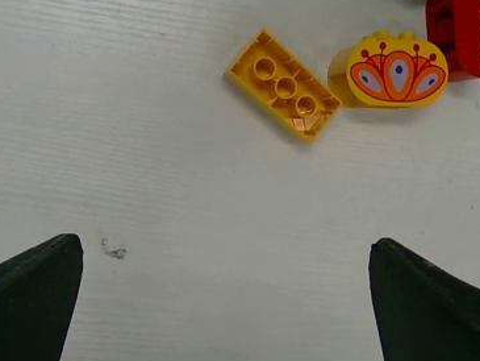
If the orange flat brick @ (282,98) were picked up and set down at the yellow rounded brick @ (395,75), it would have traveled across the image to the right.
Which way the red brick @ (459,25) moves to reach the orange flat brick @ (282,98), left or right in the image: left.
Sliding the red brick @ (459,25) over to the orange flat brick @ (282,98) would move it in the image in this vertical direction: down.
